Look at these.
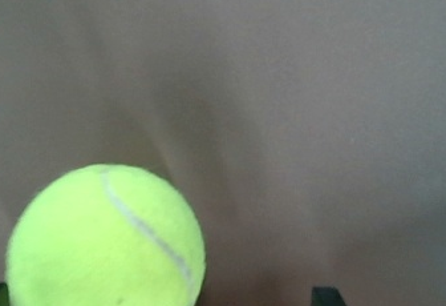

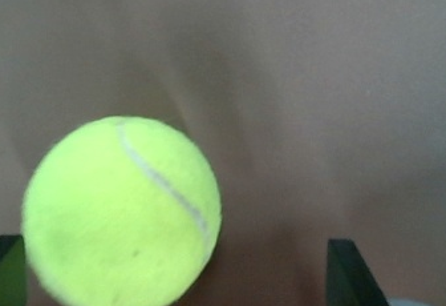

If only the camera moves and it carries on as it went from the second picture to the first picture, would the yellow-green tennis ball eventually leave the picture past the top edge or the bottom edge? the bottom edge
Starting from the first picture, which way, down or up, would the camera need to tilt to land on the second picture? down
